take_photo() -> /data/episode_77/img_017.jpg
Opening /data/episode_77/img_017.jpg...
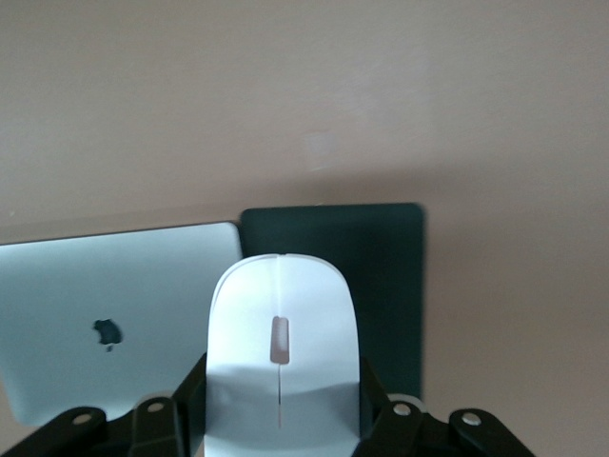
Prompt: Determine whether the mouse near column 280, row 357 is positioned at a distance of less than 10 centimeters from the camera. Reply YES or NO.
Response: NO.

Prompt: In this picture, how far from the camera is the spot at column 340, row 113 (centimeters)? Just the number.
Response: 29.7

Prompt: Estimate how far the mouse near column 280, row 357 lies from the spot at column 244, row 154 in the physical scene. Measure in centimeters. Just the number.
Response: 21.4

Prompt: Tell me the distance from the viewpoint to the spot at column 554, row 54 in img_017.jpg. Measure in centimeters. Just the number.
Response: 26.6

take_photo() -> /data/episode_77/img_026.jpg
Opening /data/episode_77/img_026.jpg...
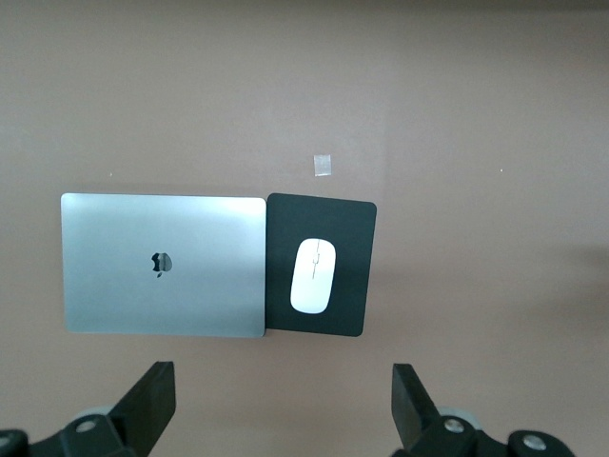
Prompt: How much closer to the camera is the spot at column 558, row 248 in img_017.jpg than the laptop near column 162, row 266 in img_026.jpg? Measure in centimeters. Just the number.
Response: 23.9

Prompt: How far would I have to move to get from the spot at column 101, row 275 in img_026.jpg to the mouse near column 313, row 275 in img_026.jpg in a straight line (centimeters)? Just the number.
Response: 31.4

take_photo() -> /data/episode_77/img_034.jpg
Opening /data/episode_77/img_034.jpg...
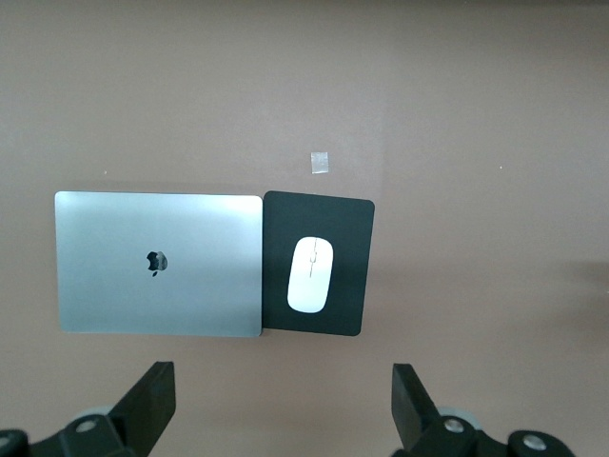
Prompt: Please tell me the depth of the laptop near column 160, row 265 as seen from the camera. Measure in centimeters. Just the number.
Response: 53.4

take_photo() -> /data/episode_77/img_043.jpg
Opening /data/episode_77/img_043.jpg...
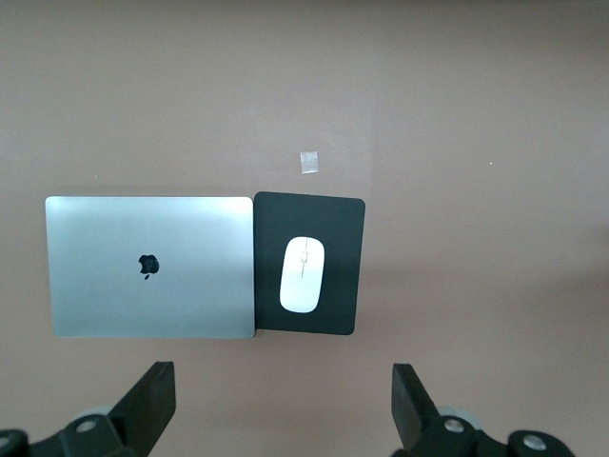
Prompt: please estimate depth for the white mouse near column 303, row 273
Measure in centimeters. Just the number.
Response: 52.8

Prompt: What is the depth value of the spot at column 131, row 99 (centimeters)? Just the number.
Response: 52.2

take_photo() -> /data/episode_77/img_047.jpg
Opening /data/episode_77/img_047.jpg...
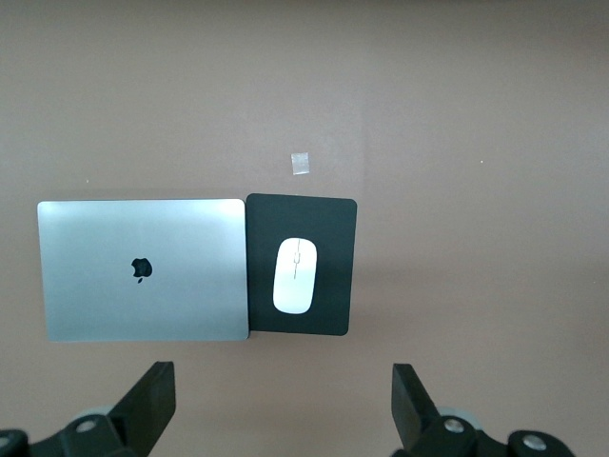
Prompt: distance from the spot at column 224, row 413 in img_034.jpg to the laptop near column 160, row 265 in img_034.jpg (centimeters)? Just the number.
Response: 25.1

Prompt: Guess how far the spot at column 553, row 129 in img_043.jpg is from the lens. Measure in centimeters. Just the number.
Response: 52.7

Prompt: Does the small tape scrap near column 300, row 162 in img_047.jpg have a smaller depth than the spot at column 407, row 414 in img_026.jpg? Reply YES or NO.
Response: NO.

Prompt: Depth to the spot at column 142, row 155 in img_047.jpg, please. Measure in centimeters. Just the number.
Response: 53.1

